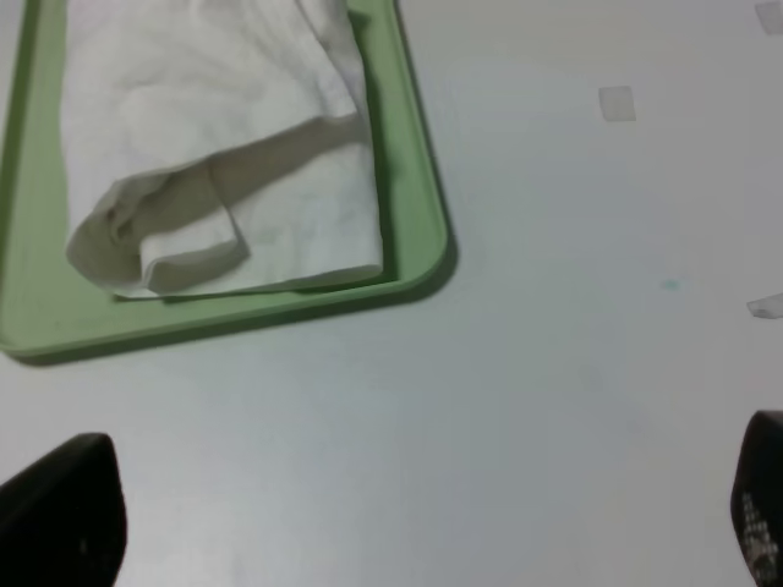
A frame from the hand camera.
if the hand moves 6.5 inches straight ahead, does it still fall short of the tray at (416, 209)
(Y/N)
Y
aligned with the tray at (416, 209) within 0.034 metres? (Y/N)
N
